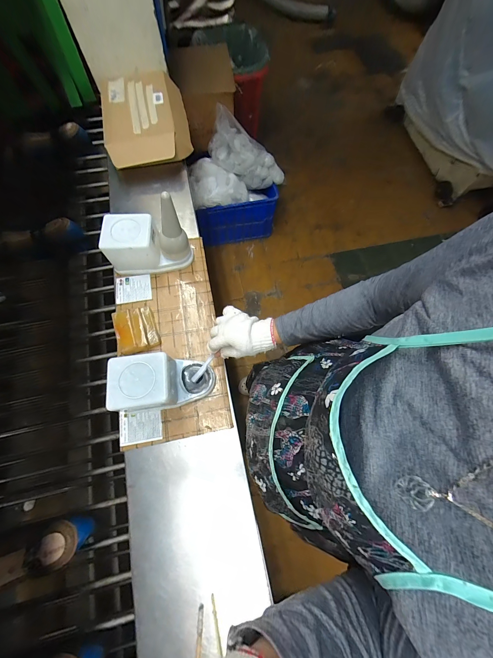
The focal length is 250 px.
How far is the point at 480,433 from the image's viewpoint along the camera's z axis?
0.470 ft

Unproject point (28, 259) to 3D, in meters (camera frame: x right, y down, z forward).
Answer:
(-0.621, -0.197, 0.697)

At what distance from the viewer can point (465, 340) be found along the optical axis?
0.159 metres

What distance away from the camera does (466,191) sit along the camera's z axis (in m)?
1.820

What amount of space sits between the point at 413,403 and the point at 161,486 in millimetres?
500

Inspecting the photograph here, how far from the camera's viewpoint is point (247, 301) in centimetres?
148.4

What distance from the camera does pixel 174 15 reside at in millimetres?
1400

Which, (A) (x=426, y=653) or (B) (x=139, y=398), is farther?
(B) (x=139, y=398)

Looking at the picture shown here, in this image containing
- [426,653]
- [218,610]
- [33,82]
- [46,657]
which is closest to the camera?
[426,653]

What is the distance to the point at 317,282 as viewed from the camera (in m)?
1.551

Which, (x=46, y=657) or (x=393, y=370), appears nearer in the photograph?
(x=393, y=370)

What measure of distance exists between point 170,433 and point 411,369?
470 mm

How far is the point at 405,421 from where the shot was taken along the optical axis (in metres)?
0.191

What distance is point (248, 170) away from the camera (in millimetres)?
1306

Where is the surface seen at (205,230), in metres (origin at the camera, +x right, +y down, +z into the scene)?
(-0.247, -0.596, 1.491)

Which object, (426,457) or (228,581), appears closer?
(426,457)

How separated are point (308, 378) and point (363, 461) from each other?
16.1cm

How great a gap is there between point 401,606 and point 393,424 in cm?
11.4

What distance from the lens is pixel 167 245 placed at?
23.09 inches

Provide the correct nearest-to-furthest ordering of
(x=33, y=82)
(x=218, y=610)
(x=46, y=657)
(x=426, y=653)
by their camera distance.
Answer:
(x=426, y=653)
(x=46, y=657)
(x=218, y=610)
(x=33, y=82)

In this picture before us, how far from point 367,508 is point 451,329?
140mm

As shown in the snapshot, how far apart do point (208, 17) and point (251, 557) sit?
2.555 m

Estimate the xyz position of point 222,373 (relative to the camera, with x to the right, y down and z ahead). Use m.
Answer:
(-0.055, 0.102, 0.560)
